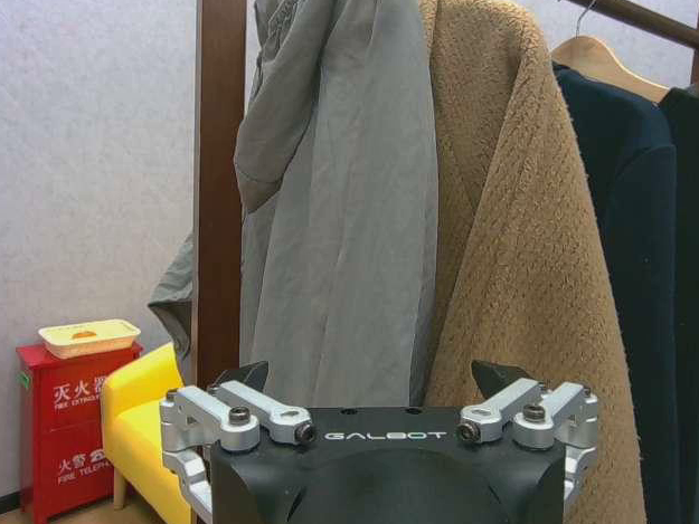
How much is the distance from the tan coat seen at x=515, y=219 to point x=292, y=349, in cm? About 16.0 cm.
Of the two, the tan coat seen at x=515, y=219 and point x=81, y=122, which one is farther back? Point x=81, y=122.
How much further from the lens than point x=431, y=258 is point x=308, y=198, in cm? About 7.0 cm.
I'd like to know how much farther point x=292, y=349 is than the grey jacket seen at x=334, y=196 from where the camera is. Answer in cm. About 4.0 cm.
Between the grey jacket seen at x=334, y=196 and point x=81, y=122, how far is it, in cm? About 175.3 cm.
